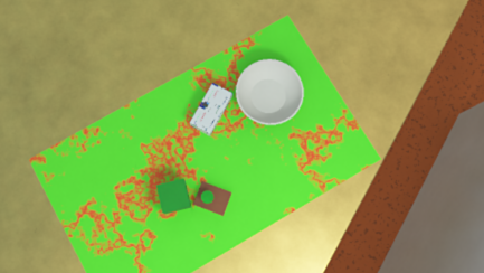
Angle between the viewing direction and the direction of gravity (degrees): 10
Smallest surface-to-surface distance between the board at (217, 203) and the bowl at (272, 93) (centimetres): 14.3
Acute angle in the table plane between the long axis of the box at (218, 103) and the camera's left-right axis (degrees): 62
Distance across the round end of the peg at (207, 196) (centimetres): 2.4
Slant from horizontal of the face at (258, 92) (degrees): 1
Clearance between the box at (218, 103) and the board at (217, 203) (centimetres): 9.0
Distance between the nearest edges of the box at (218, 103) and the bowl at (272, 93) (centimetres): 0.9
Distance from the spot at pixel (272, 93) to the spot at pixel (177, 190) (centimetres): 27.5
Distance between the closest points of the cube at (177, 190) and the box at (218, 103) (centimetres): 10.0
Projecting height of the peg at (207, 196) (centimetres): 1.6
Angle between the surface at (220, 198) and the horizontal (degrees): 0
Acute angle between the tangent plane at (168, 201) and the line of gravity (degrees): 90
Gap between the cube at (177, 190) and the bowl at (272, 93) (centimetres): 17.1
